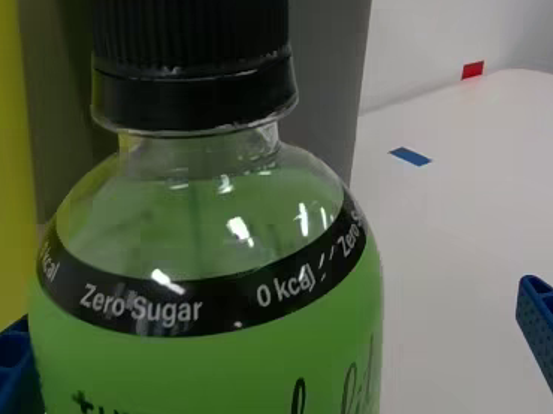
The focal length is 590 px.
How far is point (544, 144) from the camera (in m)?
0.55
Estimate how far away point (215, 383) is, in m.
0.08
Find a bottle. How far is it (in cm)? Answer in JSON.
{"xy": [207, 340], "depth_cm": 8.0}
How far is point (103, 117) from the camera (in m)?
0.09
